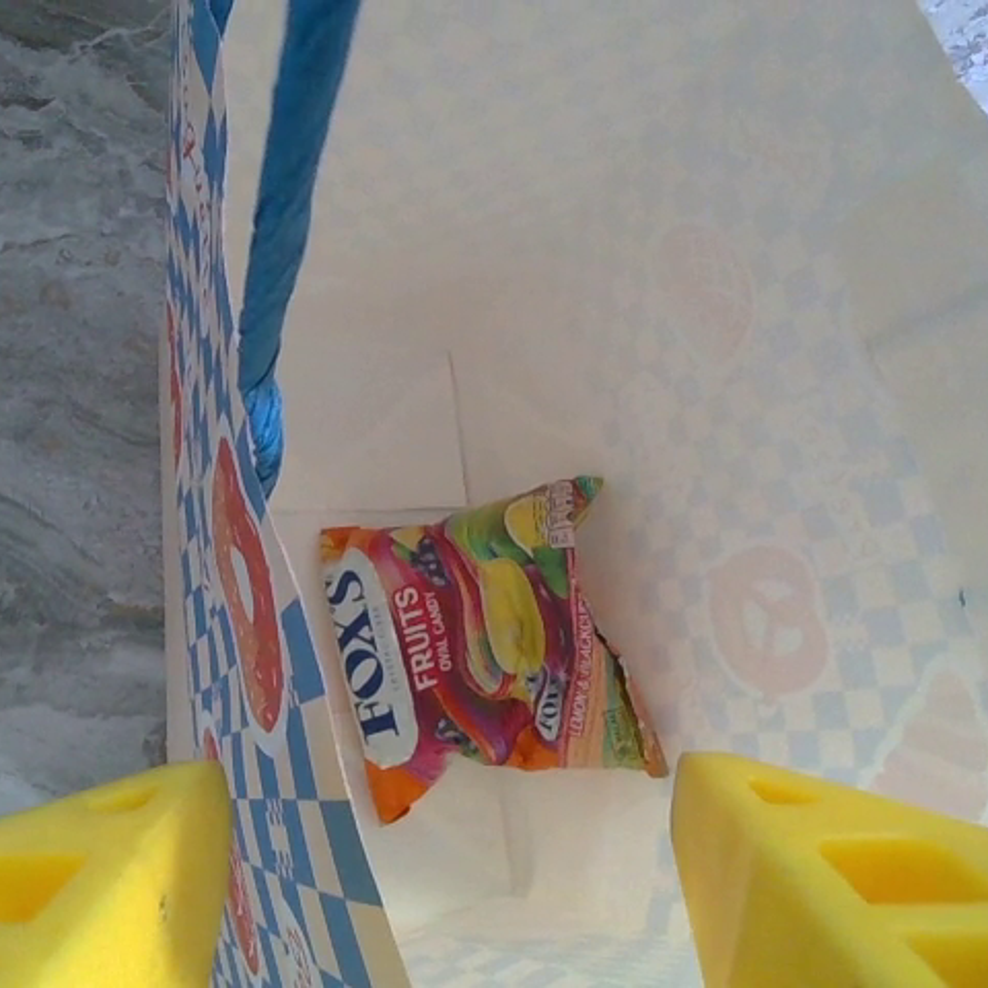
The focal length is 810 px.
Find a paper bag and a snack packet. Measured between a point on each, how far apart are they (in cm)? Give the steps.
Paper bag: at (684, 252), depth ≈ 28.1 cm
Snack packet: at (474, 649), depth ≈ 33.8 cm
Gap in the image plane ≈ 16.5 cm
Depth gap = 33.8 − 28.1 = 5.7 cm
Total distance = √(gap in the image plane² + depth gap²) = √(16.5² + 5.7²) = 17.5 cm
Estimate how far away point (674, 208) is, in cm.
27.7
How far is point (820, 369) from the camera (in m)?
0.250
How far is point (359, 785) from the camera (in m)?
0.363
